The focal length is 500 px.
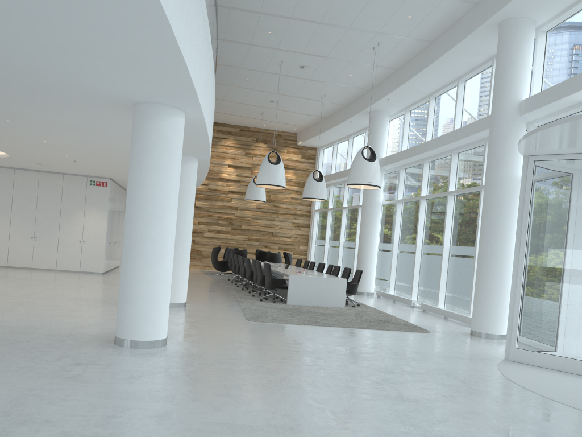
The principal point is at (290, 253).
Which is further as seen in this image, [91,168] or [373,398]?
[91,168]

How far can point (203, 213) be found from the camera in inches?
902

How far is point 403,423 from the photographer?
14.5ft

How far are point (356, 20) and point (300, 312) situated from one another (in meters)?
6.74

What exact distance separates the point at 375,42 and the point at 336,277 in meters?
5.98

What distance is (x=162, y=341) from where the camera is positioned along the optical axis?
21.5ft

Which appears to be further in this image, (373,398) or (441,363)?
(441,363)

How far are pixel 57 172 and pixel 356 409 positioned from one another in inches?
558

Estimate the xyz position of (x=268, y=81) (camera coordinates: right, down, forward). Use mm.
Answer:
(-730, -5597, 16383)

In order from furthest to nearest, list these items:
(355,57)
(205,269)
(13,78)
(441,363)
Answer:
1. (205,269)
2. (355,57)
3. (441,363)
4. (13,78)

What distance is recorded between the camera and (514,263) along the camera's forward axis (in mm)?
7729

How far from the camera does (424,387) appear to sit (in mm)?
5713

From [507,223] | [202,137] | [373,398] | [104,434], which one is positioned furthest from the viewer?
[507,223]

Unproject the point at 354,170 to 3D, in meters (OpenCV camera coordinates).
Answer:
(1.60, -2.07, 12.58)

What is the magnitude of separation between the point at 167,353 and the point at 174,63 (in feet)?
11.2

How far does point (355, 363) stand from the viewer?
6616 mm

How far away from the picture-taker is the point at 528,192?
24.9 ft

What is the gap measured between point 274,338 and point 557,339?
4.15 m

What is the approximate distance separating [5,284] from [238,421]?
9.60 meters

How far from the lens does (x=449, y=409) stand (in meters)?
4.95

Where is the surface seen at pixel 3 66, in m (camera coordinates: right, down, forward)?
(-3.07, -1.99, 5.38)

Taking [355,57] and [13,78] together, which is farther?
[355,57]

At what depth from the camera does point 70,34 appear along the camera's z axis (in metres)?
4.30
